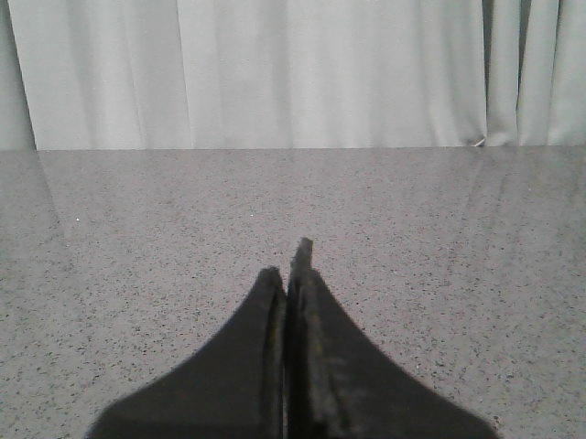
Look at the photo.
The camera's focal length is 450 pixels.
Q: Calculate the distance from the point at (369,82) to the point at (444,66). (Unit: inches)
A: about 5.0 inches
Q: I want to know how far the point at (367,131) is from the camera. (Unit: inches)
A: about 31.8 inches
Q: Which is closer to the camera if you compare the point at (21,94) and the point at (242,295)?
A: the point at (242,295)
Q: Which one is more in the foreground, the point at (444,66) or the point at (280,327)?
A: the point at (280,327)
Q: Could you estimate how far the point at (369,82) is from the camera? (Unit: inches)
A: about 30.4 inches
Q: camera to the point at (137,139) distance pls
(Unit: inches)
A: about 32.6 inches
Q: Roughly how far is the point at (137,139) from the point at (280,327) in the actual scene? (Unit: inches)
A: about 31.1 inches
